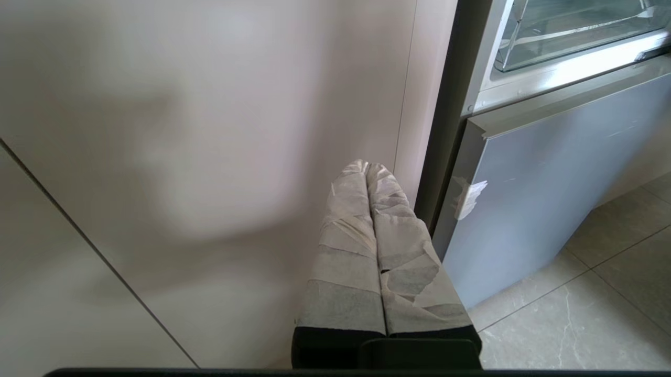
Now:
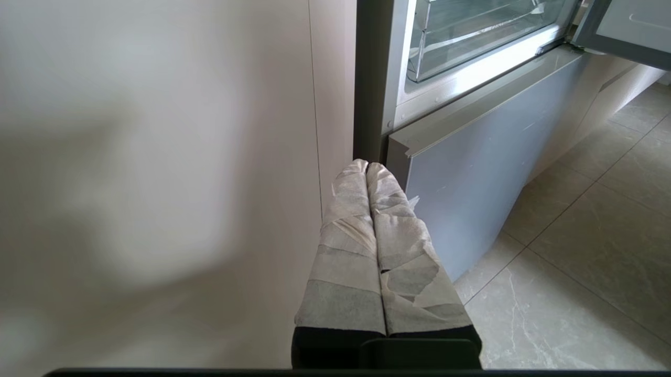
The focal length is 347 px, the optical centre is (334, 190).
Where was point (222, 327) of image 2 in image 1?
[287, 271]
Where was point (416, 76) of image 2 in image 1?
[503, 66]
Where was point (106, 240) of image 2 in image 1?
[224, 164]
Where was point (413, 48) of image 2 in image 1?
[504, 39]
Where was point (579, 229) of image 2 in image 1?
[658, 262]
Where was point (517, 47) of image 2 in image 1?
[614, 49]
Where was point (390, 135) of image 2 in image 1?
[469, 118]
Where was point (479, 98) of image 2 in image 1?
[564, 96]
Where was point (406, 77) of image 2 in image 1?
[493, 65]
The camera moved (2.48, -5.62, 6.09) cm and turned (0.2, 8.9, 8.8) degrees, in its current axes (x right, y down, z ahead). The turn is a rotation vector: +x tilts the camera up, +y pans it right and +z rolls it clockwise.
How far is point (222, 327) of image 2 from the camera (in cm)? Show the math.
Same point in image 1: (287, 271)
Lens distortion: small
With the camera's turn undone = (287, 271) rotated by (-0.2, -8.9, -8.8) degrees = (244, 285)
Shift in y = 285 - 327 = -42 px
Pixels from centre = 285 - 190 = 95 px
Depth = (focal length * move down - pixels from centre * move ahead) / shift = (347 * (-5.62) - 95 * 6.09) / (-42) = (-1950.14 - 578.55) / (-42) = -2528.69 / (-42) = 60.2 cm
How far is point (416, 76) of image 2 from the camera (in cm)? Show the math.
Same point in image 1: (503, 66)
Lens distortion: small
With the camera's turn undone = (503, 66) rotated by (-0.2, -8.9, -8.8) degrees = (421, 55)
Shift in y = 55 - 76 = -21 px
Pixels from centre = 55 - 190 = -135 px
Depth = (focal length * move down - pixels from centre * move ahead) / shift = (347 * (-5.62) - (-135) * 6.09) / (-21) = (-1950.14 - (-822.15)) / (-21) = -1127.99 / (-21) = 53.7 cm
